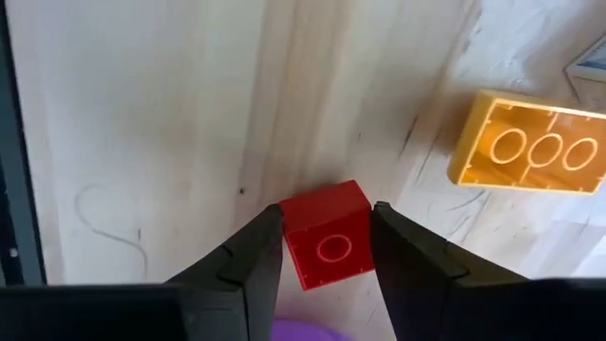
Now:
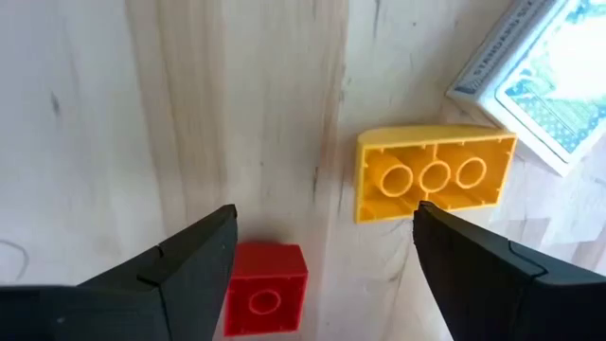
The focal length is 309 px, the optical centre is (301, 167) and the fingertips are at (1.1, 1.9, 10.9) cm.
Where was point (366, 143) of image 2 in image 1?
[496, 97]
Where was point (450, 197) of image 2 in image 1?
[548, 177]
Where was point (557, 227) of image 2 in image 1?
out of view
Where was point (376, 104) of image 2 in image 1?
[496, 64]
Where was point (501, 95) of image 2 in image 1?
out of view
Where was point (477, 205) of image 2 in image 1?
[574, 190]
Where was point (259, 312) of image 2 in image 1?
[330, 259]
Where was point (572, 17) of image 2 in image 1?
out of view
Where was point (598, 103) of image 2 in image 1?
out of view
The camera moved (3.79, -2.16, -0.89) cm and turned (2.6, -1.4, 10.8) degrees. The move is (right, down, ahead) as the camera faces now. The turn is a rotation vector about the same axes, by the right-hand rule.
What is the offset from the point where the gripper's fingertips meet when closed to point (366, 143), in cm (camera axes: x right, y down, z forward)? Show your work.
Same point in image 1: (496, 97)
Lens distortion: small
Without the rotation = (496, 97) rotated by (-2.6, 1.4, -10.8) degrees = (489, 75)
Shift in x = 489 − 366 = 123 px
Pixels from centre = 489 − 301 = 188 px
Depth = (focal length × move right − pixels from centre × move ahead) ÷ shift = (309 × 3.79 − 188 × (-0.89)) ÷ 123 = (1171.11 − (-167.32)) ÷ 123 = 1338.43 ÷ 123 = 10.9 cm
Right of the camera = (x − centre x) × depth ÷ focal length = (366 − 301) × 10.9 ÷ 309 = 2.3 cm
Down from the camera = (y − centre y) × depth ÷ focal length = (143 − 167) × 10.9 ÷ 309 = -0.8 cm
From the fingertips = (right, down, depth) − fingertips = (2.3, -0.8, 10.9) − (1.1, 1.9, 10.9) = (1.2, -2.7, 0.0) cm
Between the fingers? no
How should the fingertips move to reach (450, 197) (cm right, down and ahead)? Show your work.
Same point in image 1: (548, 177)
Lens distortion: small
Without the rotation = (548, 177) rotated by (-2.6, 1.4, -10.8) degrees = (559, 143)
Shift in x = 559 − 450 = 109 px
Pixels from centre = 559 − 301 = 258 px
Depth = (focal length × move right − pixels from centre × move ahead) ÷ shift = (309 × 3.79 − 258 × (-0.89)) ÷ 109 = (1171.11 − (-229.62)) ÷ 109 = 1400.73 ÷ 109 = 12.9 cm
Right of the camera = (x − centre x) × depth ÷ focal length = (450 − 301) × 12.9 ÷ 309 = 6.2 cm
Down from the camera = (y − centre y) × depth ÷ focal length = (197 − 167) × 12.9 ÷ 309 = 1.3 cm
From the fingertips = (right, down, depth) − fingertips = (6.2, 1.3, 12.9) − (1.1, 1.9, 10.9) = (5.1, -0.6, 2.0) cm
Between the fingers? no
